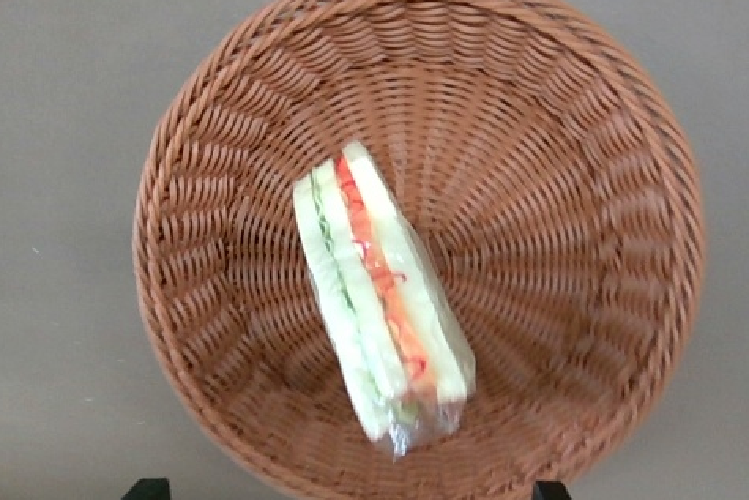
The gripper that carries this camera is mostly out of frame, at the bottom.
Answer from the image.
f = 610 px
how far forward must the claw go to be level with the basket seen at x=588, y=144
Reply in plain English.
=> About 186 mm, forward only.
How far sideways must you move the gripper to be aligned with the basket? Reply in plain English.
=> Close to 114 mm to the right.
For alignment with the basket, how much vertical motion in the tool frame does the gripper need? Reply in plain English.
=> 104 mm up relative to the gripper axis.
